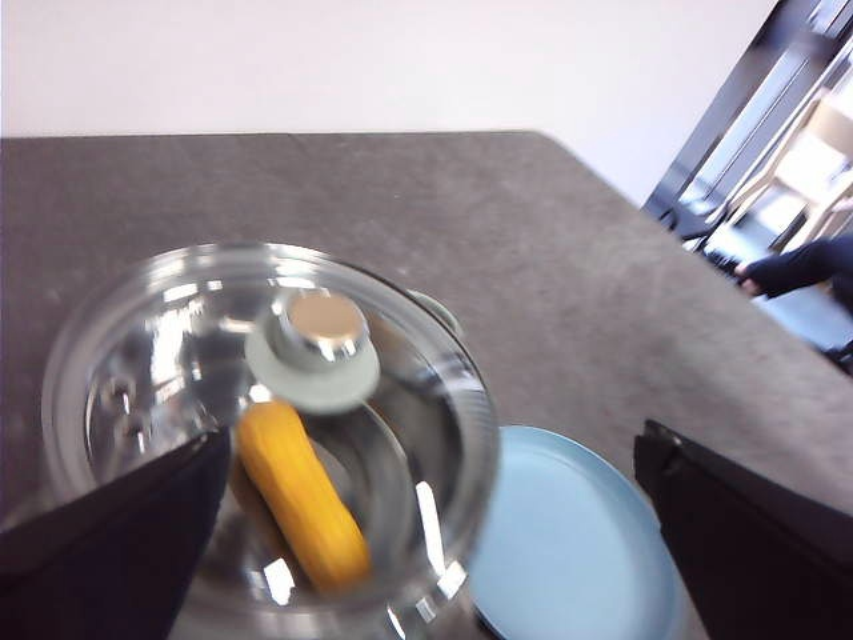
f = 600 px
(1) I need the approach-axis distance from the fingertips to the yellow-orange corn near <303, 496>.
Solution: Looks like 15.2 centimetres.
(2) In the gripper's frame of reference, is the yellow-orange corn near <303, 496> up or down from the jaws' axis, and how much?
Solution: Move 12.8 centimetres down.
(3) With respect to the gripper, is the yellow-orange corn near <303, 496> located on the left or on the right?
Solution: Left, that's it.
